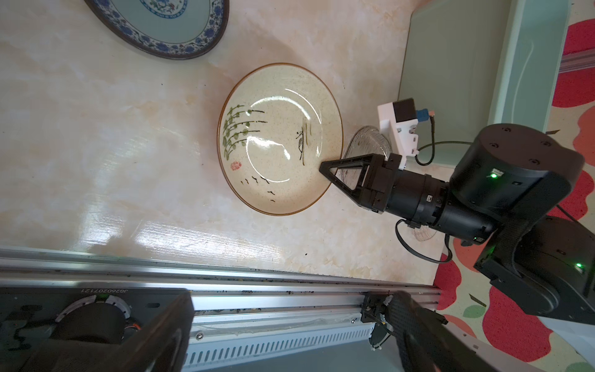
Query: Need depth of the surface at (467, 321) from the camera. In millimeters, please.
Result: 658 millimeters or so.
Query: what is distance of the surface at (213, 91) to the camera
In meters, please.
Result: Somewhere near 0.287 meters.
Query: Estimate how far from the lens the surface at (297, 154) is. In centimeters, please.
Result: Estimated at 32.7 centimeters.
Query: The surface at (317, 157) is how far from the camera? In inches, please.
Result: It's roughly 12.9 inches from the lens.
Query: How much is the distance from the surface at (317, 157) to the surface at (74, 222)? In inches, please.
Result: roughly 12.2 inches
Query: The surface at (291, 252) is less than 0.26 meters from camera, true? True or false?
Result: false
